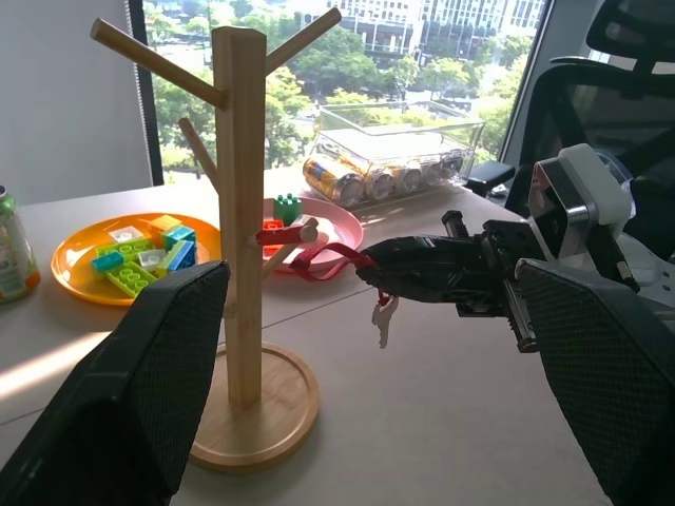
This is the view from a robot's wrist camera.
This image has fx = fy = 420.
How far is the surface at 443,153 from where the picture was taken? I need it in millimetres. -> 779mm
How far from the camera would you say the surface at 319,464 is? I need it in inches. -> 12.4in
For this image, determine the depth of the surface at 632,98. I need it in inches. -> 35.1in
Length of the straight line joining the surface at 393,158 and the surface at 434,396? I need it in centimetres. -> 45.1cm
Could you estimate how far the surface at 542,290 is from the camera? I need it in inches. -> 3.6in
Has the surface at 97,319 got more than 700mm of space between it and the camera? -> no
